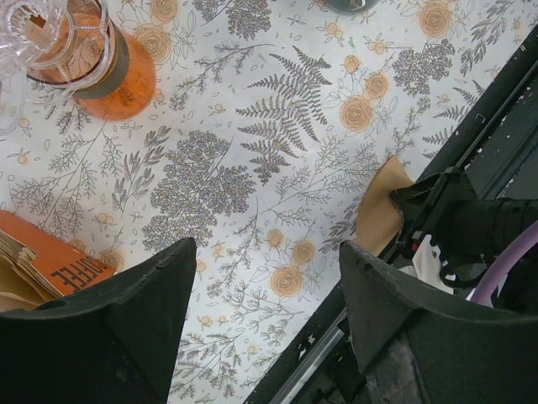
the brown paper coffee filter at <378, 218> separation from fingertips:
11.2 inches
